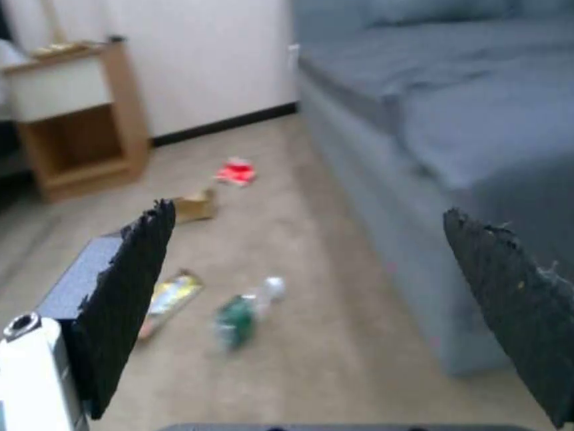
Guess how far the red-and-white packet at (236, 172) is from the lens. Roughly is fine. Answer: About 127 cm.
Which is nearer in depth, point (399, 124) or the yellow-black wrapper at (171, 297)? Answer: I'd say point (399, 124).
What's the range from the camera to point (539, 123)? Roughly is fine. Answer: 36 cm or so.
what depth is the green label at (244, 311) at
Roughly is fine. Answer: Looks like 63 cm.
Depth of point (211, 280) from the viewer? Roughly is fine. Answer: Estimated at 83 cm.
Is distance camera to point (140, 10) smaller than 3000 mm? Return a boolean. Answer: True
